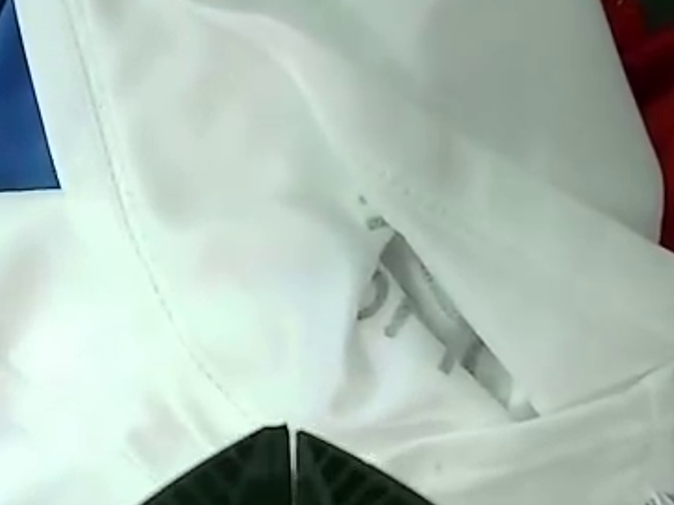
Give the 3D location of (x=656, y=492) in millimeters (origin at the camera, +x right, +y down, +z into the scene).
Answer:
(78, 59, 202)

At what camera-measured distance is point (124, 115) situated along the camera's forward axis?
7.30 inches

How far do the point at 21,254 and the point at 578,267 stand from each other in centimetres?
12.4

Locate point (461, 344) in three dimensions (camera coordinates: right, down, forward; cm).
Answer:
(2.7, 2.0, 17.9)

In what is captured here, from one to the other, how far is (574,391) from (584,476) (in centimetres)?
2.9

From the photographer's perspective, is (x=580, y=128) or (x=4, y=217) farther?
(x=4, y=217)

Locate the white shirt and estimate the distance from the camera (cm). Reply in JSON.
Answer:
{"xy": [304, 141], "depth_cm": 18.3}

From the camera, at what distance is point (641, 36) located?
0.198 meters

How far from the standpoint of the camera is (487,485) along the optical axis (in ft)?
0.604

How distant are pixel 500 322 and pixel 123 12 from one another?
105 mm

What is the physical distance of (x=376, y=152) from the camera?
0.175 meters

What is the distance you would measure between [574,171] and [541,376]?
1.68 inches

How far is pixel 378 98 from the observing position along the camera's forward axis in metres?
0.176

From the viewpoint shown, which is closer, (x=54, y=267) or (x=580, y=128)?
(x=580, y=128)

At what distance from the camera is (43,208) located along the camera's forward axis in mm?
193

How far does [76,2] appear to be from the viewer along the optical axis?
7.33 inches

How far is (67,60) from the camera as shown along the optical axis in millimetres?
187
